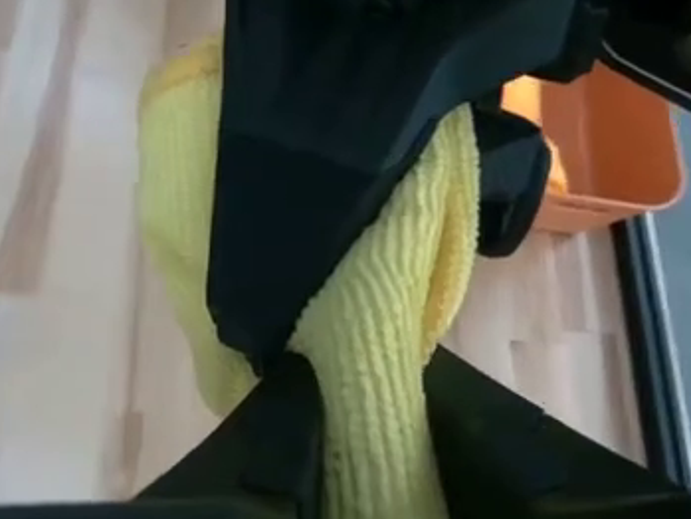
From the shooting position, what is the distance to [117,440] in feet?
1.190

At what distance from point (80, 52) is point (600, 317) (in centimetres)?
41.8

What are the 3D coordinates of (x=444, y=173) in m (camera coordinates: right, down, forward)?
(0.016, -0.014, 0.104)

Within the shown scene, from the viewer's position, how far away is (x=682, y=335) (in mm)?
1610

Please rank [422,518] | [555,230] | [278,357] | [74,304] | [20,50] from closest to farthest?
1. [422,518]
2. [278,357]
3. [74,304]
4. [20,50]
5. [555,230]

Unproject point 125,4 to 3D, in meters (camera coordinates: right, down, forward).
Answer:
(-0.159, -0.184, 0.455)

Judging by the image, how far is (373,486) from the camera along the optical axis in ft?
0.253

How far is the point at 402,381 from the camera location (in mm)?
86

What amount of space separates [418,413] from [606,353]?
0.434m

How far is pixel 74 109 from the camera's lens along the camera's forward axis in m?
0.418

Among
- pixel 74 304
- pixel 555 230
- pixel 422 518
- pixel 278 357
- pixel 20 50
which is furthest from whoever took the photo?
pixel 555 230

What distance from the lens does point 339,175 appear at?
0.097m

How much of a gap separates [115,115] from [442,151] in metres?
0.371

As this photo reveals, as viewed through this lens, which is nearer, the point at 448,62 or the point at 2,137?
the point at 448,62

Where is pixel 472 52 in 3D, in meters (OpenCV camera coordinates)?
(0.020, -0.032, 0.101)

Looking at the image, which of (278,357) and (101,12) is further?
(101,12)

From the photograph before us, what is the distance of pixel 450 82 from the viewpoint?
0.102 meters

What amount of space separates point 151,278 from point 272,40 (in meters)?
0.316

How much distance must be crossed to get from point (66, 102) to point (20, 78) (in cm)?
3.3

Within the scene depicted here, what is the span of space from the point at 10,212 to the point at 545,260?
37.0cm

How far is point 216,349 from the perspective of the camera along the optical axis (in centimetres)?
10.8

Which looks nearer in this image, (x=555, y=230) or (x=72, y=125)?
(x=72, y=125)

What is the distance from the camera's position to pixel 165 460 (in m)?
0.367
